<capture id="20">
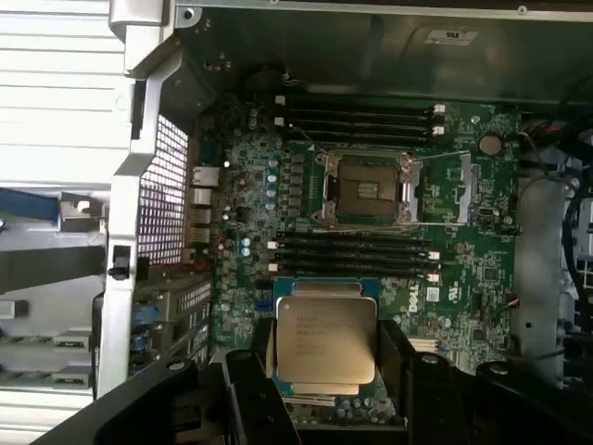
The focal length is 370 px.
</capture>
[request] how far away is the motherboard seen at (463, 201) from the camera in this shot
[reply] 296 mm
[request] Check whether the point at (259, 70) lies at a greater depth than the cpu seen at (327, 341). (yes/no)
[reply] Yes
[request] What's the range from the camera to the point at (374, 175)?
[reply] 352 mm
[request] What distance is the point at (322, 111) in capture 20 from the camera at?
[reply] 355 mm
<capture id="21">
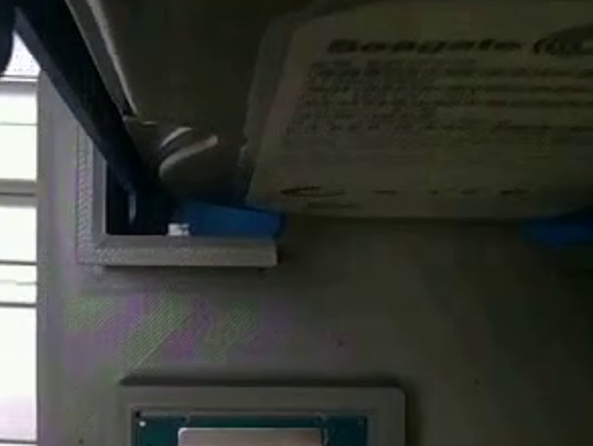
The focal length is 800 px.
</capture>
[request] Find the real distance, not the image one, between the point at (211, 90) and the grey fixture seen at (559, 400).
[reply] 131 mm
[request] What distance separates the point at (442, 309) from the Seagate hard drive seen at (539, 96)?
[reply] 106 mm
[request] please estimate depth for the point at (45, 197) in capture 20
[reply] 332 mm
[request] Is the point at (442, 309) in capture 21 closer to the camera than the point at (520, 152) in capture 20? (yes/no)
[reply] Yes
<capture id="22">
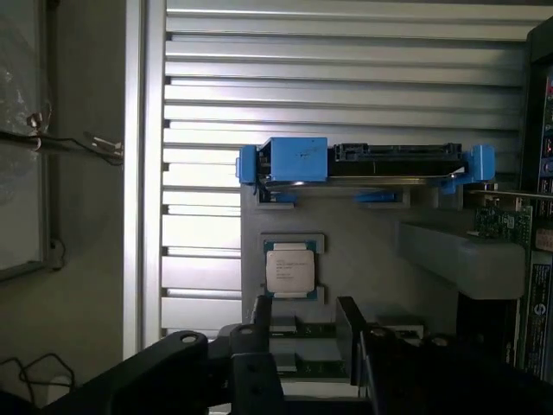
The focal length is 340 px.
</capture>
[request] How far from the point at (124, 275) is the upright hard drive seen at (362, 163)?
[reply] 258 mm
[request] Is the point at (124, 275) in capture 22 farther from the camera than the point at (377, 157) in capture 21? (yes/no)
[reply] Yes
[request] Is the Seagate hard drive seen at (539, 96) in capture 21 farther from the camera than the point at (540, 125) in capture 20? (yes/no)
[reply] No
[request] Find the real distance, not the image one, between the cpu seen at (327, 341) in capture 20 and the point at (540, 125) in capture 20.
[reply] 329 mm
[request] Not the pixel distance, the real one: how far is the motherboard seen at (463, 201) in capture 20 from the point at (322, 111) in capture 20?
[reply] 156 mm
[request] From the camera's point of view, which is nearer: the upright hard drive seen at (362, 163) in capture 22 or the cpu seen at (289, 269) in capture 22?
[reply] The upright hard drive
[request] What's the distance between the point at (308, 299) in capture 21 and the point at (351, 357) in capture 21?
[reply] 15 mm
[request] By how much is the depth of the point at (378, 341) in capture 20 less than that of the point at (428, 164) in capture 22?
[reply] 23 mm
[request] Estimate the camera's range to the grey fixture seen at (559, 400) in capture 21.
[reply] 172 mm
